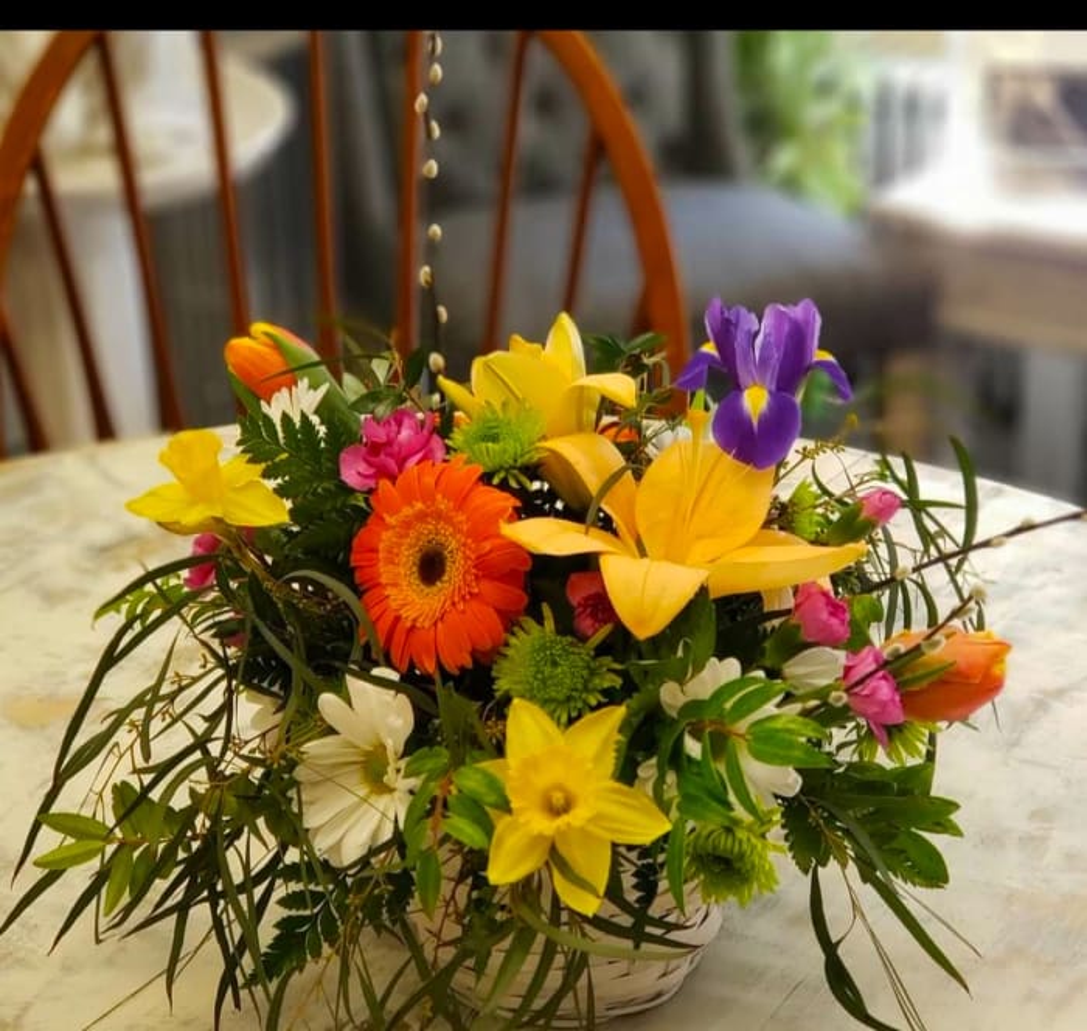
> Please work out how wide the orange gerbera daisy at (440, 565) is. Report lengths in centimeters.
Around 10 cm across.
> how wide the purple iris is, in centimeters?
roughly 8 cm
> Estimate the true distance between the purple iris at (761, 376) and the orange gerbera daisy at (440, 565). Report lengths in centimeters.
18 cm or so.
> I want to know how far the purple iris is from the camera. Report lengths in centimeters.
123 cm or so.
